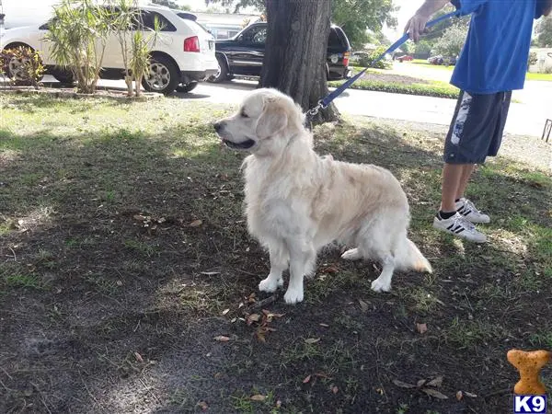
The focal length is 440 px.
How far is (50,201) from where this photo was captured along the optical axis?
4203 millimetres

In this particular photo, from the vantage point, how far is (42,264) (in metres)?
3.25

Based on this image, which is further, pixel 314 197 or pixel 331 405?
pixel 314 197

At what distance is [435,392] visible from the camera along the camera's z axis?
94.3 inches

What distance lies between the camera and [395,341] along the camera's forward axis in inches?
109

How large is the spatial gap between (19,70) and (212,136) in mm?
6200

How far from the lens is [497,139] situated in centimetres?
411

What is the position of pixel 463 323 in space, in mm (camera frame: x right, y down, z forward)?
(1273, 792, 3002)

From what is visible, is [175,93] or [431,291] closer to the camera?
[431,291]

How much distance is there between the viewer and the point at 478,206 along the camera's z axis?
16.3ft

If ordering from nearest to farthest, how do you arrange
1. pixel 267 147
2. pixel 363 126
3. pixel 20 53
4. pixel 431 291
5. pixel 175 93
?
1. pixel 267 147
2. pixel 431 291
3. pixel 363 126
4. pixel 20 53
5. pixel 175 93

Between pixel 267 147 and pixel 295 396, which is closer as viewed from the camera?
pixel 295 396

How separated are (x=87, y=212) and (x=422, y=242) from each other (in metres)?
3.11

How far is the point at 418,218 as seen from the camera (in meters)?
4.55

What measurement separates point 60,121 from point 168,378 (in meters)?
6.08

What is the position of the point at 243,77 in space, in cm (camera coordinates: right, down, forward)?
(-134, -531, 1814)

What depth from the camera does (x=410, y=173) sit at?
19.0 feet

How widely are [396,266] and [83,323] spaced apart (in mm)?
2276

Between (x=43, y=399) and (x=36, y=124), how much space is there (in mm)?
5845

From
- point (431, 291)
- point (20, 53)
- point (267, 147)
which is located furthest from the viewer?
point (20, 53)

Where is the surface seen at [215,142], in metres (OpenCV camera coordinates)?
(-0.89, -0.96, 6.54)

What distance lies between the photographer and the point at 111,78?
12.1 meters

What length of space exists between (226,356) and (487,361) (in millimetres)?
1567
